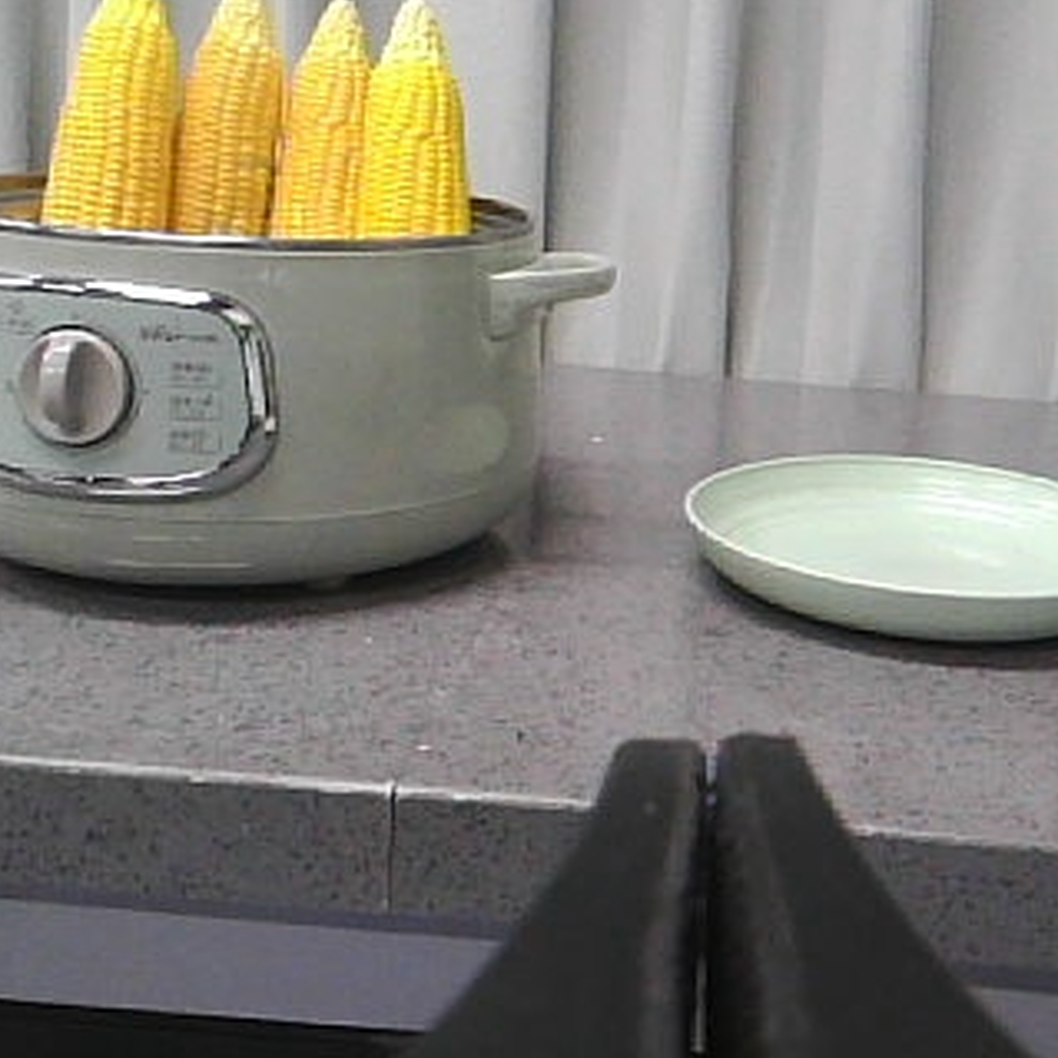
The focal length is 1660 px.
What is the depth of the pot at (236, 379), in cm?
58.7
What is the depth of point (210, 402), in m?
0.562
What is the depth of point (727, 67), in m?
1.046
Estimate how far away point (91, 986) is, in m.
0.505
